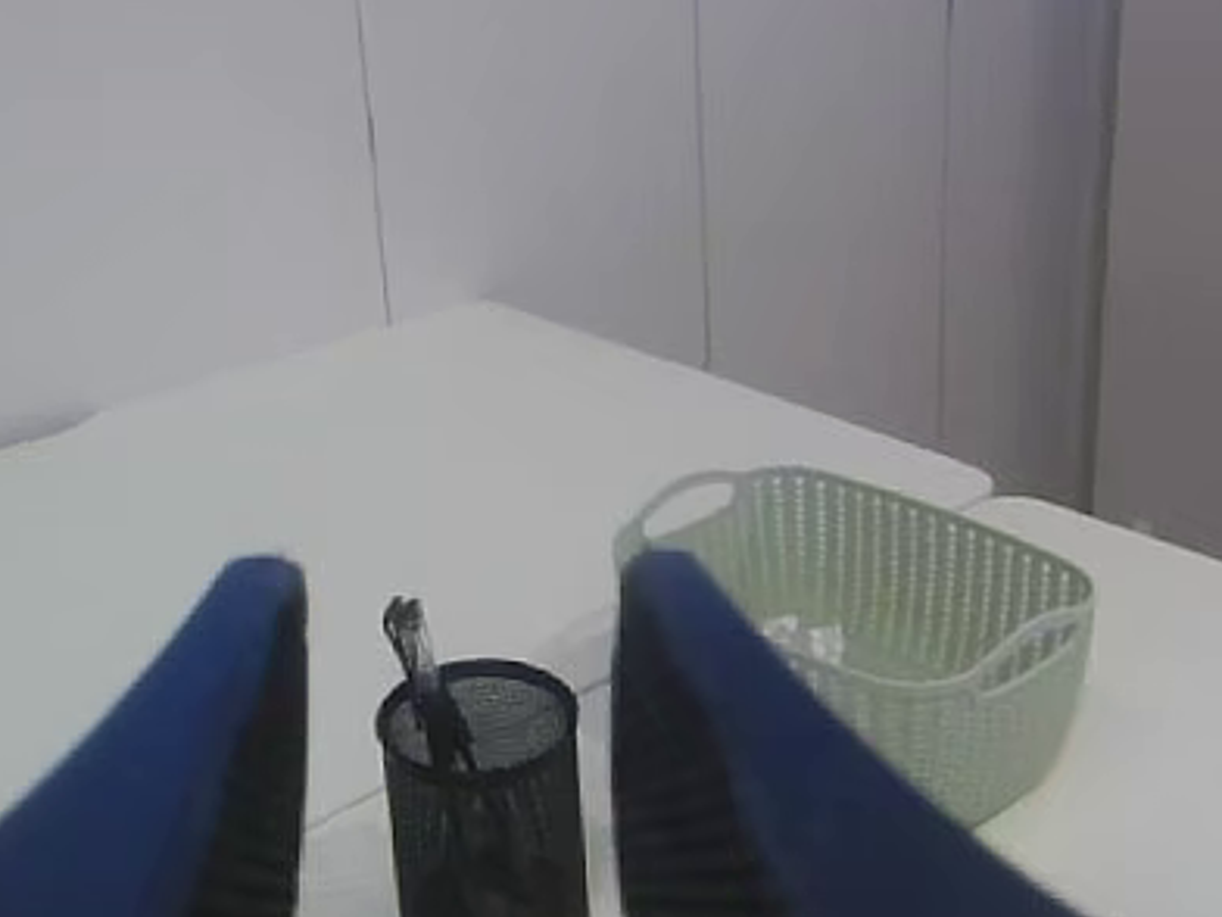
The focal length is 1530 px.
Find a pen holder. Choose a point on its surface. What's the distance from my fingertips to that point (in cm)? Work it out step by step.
Where the fingertips would meet: pixel (458, 666), depth: about 12.0 cm
Pen holder: pixel (494, 834), depth: about 59.9 cm
Forward = object depth - fingertip depth = 59.9 - 12.0 = 47.9 cm
Right of the fingertips: about 2.3 cm
Down from the fingertips: about 19.1 cm
Distance = sqrt(forward^2 + right^2 + down^2) = sqrt(47.9^2 + 2.3^2 + 19.1^2) = 51.6 cm
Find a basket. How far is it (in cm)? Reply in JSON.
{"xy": [977, 684], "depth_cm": 64.0}
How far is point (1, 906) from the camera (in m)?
0.07
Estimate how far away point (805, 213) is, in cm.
176.5
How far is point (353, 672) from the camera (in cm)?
86.0
